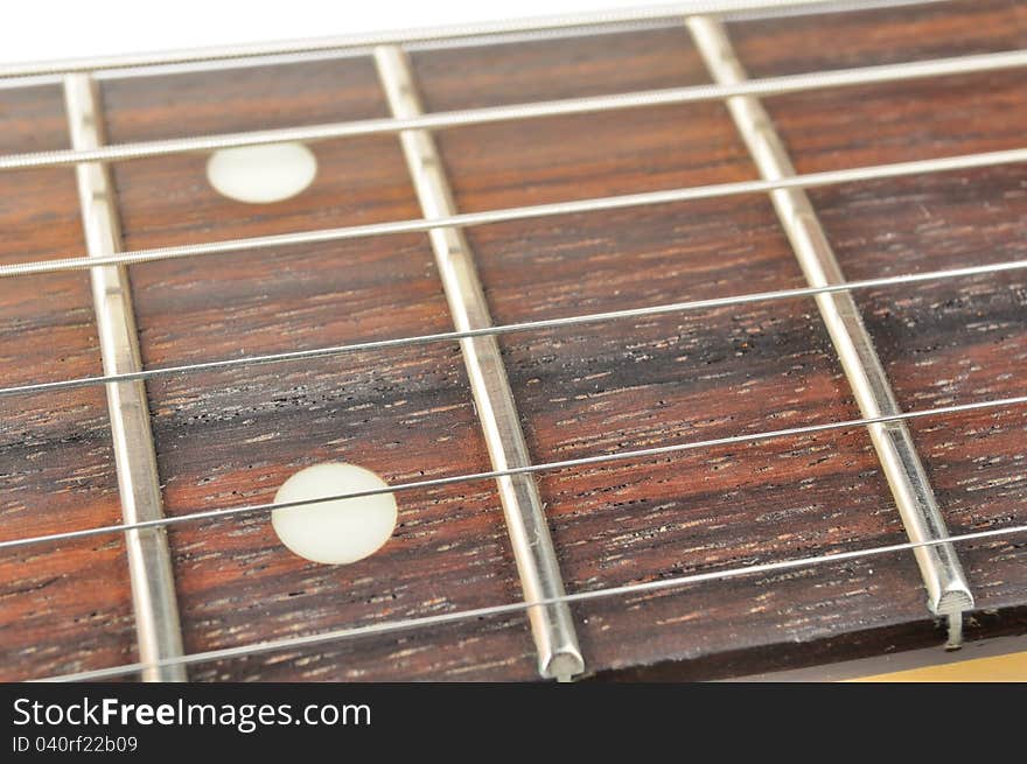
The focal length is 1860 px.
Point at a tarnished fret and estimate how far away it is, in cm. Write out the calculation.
Pixel: (487, 386)
Edges: (389, 46), (571, 675)
Apparent size = sqrt((571 - 389)^2 + (675 - 46)^2) = 655 px
Physical size: about 3.6 cm
Depth = focal length * physical size / apparent size = 1860 * 3.6 / 655 = 10.2 cm
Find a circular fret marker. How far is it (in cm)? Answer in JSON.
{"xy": [334, 514], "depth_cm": 9.9}
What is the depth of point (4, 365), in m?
0.10
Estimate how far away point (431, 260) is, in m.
0.11
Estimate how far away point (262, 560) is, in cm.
9.7
